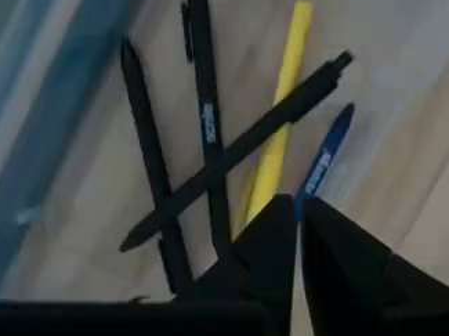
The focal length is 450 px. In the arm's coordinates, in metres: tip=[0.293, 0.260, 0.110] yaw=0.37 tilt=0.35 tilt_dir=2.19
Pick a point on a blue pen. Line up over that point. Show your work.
Blue pen: at (333, 140)
Spot straight below the gripper: (306, 179)
Offset right in the image ≈ 0.014 m
Offset up in the image ≈ 0.019 m
Image right, in the arm's axes = (cos(yaw), sin(yaw)) = (cos(0.37), sin(0.37)) = (0.932, 0.362)
Image up, in the arm's axes = (-sin(yaw), cos(yaw)) = (-0.362, 0.932)
Move = offset right * image right + offset up * image up = 0.014 * (0.932, 0.362) + 0.019 * (-0.362, 0.932) = (0.006, 0.023) m
New position = tip + move = (0.293, 0.260) + (0.006, 0.023) = (0.299, 0.283) m
Distance to move = sqrt(0.006^2 + 0.023^2) = 0.024 m
Lined up already (within 0.02 m)? 0.024 >= 0.02, so no
